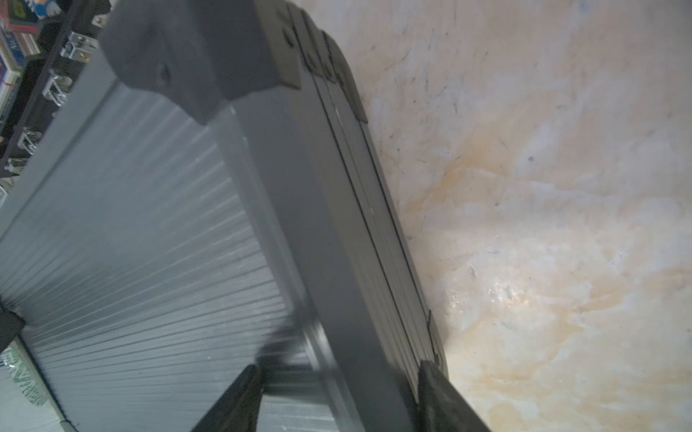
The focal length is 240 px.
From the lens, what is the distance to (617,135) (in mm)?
102

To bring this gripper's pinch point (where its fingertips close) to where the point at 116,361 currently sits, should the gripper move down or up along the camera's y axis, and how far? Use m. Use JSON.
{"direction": "down", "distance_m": 0.027}

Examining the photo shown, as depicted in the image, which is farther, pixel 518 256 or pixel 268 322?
pixel 518 256

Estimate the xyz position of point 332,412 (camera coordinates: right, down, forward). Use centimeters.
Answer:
(-0.3, 5.5, 7.5)

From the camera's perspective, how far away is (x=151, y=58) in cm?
6.3

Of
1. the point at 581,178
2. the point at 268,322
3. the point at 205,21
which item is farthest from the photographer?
the point at 581,178

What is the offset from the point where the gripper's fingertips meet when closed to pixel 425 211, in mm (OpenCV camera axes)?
(47, -57, 46)

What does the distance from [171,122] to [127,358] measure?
139mm

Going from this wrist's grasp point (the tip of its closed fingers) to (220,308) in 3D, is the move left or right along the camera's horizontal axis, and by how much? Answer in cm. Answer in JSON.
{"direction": "left", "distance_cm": 4.4}

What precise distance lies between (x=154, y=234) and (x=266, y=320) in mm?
53

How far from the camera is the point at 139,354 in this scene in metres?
0.128

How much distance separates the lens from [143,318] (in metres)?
0.113

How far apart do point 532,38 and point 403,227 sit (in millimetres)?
99

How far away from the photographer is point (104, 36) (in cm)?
6.8

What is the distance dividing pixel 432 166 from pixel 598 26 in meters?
0.078

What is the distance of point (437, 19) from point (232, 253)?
0.133m

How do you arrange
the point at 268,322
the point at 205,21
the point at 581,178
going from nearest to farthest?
the point at 205,21
the point at 268,322
the point at 581,178

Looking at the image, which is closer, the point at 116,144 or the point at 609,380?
the point at 116,144

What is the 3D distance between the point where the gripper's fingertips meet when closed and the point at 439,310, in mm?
85

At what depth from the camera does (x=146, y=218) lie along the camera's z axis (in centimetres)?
8.9

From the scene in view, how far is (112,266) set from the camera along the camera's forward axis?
111 mm

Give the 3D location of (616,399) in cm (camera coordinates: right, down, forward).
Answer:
(14.7, 8.8, 12.9)

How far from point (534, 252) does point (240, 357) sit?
146 millimetres

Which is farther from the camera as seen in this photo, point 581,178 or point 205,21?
point 581,178

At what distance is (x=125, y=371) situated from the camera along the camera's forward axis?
5.60 inches

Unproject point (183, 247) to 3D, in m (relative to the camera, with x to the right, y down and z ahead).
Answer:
(-0.056, 0.008, 0.085)

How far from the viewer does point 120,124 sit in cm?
7.9
